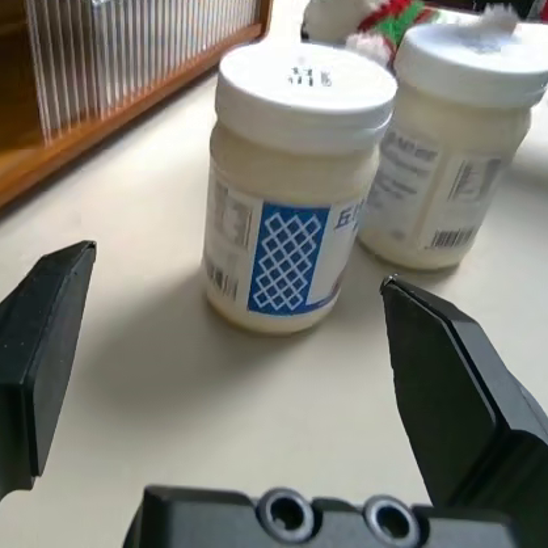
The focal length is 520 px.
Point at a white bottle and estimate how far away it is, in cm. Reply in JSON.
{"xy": [302, 108], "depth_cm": 15.6}
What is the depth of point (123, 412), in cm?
18.0
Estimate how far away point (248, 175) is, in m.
0.174
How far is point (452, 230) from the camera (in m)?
0.228
